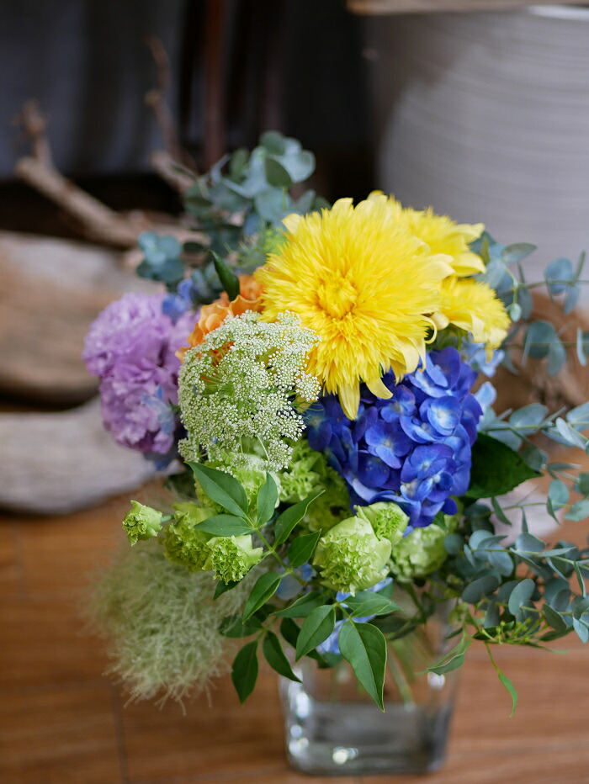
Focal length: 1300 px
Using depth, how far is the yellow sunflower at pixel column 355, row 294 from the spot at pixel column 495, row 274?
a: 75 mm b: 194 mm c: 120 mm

c

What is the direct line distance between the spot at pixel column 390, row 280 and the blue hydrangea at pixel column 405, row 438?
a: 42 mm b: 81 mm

b

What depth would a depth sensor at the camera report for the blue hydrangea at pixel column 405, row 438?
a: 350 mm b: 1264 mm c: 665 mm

c

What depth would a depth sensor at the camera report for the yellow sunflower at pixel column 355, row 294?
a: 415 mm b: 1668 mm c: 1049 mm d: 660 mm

d

